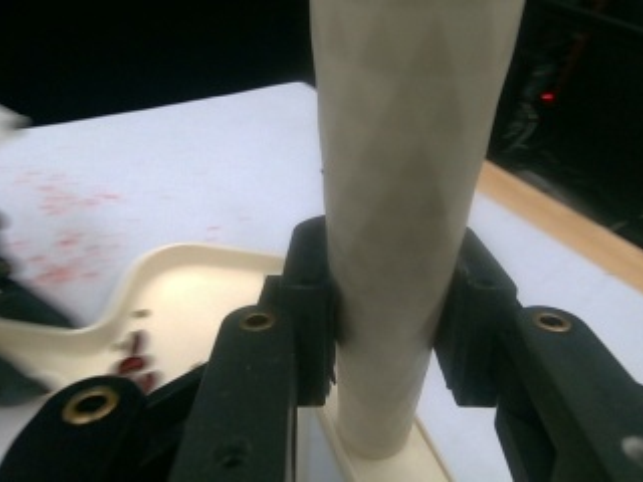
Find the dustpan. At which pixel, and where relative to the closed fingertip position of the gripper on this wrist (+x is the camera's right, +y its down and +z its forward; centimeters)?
(187, 292), offset (-9.5, 2.5, 15.6)

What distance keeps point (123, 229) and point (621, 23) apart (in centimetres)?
99.0

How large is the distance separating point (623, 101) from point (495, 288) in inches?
70.36

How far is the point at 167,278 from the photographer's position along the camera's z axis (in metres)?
0.269

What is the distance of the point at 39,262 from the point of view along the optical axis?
10.57 inches

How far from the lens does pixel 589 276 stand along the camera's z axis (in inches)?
12.84

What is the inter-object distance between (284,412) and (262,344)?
15mm

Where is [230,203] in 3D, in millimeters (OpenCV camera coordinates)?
(-69, -28, 338)

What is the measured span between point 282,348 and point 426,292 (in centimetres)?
2.9

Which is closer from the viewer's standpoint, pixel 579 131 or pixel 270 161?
pixel 270 161

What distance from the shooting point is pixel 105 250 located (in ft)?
0.927

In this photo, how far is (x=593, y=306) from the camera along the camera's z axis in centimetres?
30.1

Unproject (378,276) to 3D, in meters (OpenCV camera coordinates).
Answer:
(0.010, 0.006, 0.075)

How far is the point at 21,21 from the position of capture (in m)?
0.683

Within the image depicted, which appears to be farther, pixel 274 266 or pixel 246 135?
pixel 246 135

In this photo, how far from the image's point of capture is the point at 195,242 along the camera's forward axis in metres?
0.300

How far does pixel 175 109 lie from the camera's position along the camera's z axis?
446 millimetres

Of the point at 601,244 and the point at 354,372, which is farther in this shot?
the point at 601,244
